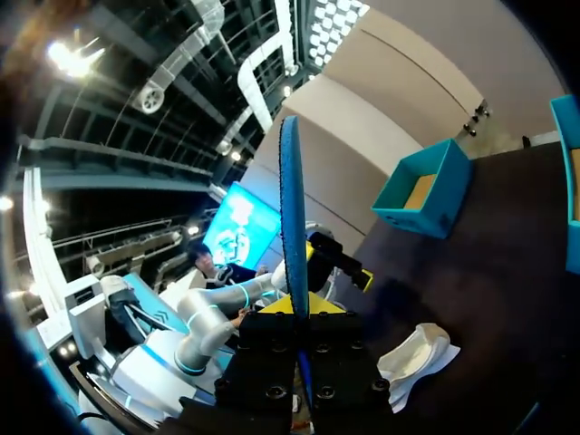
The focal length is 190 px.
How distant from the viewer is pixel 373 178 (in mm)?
1746

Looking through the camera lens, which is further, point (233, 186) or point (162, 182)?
point (162, 182)

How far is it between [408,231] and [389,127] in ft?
5.489

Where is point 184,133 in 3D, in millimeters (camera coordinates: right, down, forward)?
(-3338, -2526, 4208)

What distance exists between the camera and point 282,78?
506.0 cm

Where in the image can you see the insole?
(292,227)

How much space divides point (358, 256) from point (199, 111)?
5.717m

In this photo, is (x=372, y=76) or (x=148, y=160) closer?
(x=372, y=76)

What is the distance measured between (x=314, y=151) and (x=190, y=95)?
12.870ft

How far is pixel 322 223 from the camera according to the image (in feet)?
7.055

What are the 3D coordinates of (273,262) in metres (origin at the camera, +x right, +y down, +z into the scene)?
(-0.354, 0.474, 2.252)

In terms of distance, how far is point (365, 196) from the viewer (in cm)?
189.1

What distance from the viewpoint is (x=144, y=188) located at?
3.415 metres

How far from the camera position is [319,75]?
5.673 ft

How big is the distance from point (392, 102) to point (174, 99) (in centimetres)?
451.3

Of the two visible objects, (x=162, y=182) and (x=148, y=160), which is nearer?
(x=148, y=160)

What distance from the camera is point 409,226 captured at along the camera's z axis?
0.608m

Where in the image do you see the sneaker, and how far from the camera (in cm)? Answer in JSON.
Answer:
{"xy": [412, 358], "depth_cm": 28.5}

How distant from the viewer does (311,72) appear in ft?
15.773
